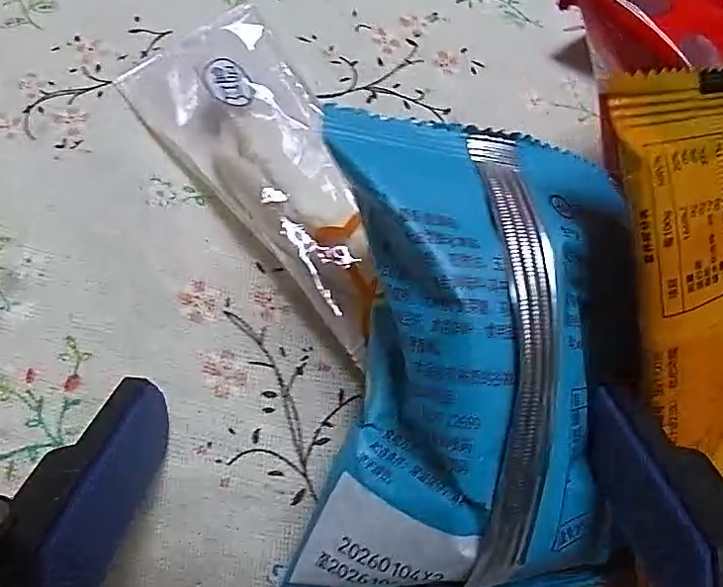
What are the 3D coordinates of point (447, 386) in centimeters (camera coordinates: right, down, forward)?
(1.3, 1.4, 8.9)

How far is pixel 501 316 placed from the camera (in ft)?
0.291

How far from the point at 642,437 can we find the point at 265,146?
112 mm

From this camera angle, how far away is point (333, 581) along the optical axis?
102 mm

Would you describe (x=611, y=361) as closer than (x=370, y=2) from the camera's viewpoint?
Yes

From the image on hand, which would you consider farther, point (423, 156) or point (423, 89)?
point (423, 89)

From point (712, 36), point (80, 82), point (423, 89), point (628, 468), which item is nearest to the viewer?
point (628, 468)

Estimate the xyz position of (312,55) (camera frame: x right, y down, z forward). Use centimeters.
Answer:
(-1.5, -7.2, 17.5)

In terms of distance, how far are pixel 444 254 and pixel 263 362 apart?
2.28 inches

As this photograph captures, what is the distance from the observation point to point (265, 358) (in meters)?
0.133

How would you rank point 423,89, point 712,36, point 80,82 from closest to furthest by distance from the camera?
point 712,36, point 80,82, point 423,89

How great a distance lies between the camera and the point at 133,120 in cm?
15.2

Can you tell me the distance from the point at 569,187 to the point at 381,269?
3.5cm

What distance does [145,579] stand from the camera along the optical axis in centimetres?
10.6

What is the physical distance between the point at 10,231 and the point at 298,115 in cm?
8.2

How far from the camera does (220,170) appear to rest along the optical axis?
0.149m

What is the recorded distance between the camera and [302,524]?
11.8 cm

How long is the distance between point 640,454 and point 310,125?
0.383ft

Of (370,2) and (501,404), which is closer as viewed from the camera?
(501,404)

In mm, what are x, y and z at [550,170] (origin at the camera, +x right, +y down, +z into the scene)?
(32, -21, 100)

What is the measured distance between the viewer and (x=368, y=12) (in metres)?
0.190

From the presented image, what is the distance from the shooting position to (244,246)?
14.3cm

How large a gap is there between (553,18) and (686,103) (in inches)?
6.06
